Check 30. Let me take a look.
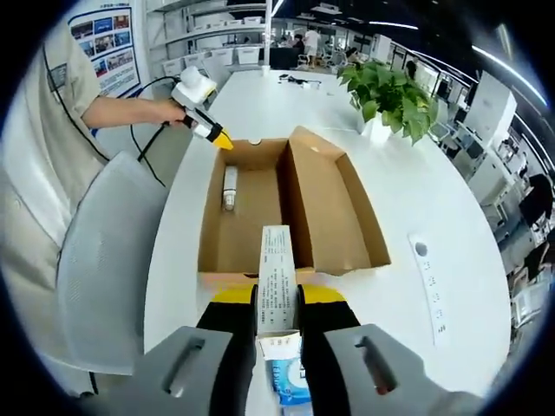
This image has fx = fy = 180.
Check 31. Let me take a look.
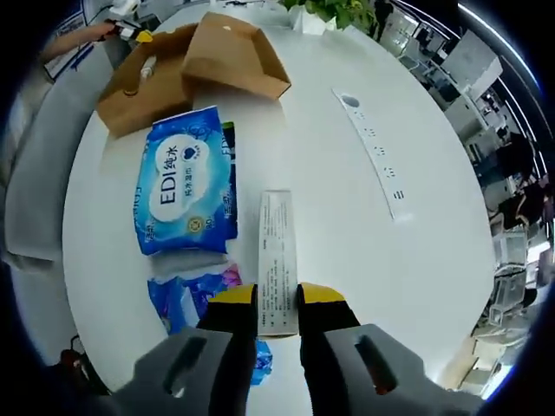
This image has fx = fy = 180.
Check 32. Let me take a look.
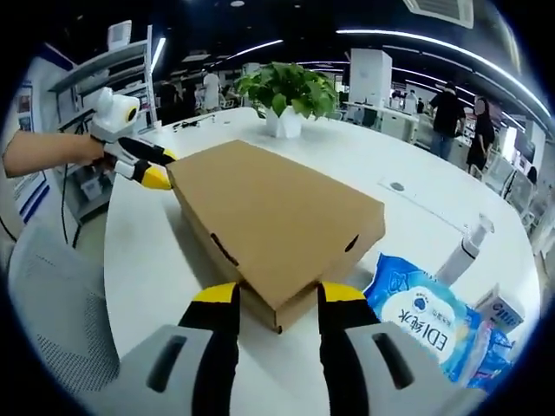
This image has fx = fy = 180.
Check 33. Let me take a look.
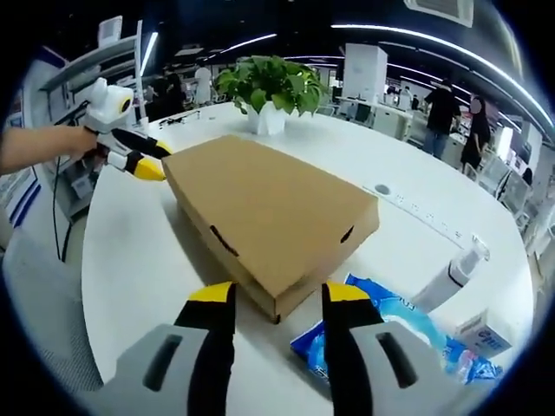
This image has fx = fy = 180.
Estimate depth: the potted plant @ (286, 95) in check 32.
Approximately 52.3 centimetres.
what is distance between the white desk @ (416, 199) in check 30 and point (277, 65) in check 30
Approximately 266.6 centimetres.
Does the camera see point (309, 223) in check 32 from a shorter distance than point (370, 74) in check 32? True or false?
True.
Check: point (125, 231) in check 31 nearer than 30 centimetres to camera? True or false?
True.
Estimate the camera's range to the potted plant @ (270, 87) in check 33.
Approximately 48.1 centimetres.
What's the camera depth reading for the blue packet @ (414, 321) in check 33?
Approximately 11.4 centimetres.
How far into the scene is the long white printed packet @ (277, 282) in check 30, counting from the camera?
Approximately 11.5 centimetres.
